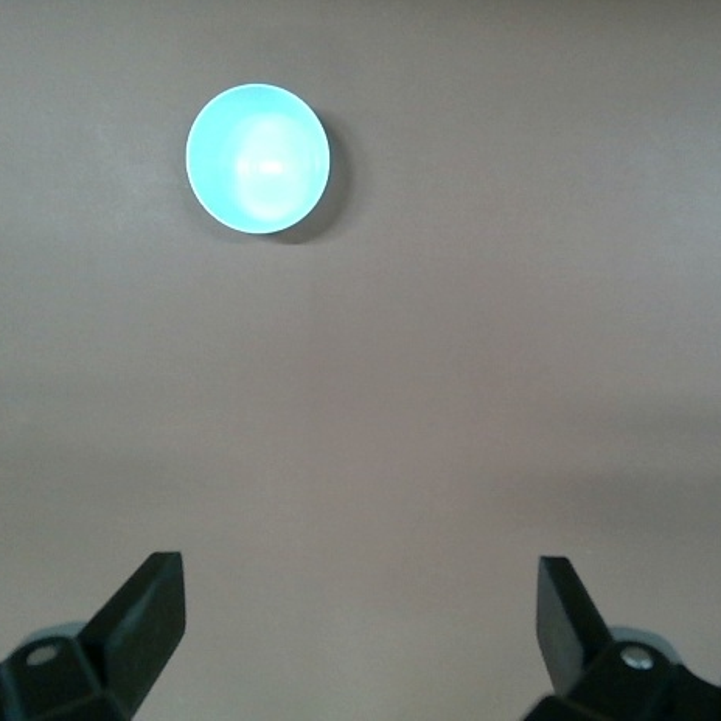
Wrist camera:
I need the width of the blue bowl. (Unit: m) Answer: That'd be about 0.117 metres.
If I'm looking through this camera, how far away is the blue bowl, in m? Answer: 0.528 metres.
